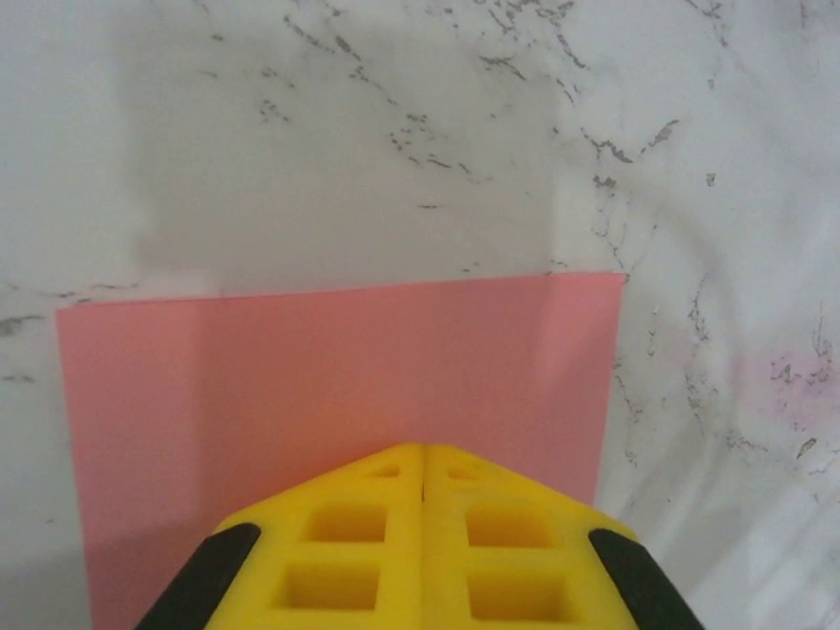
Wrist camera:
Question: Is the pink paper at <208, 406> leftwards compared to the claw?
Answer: Yes.

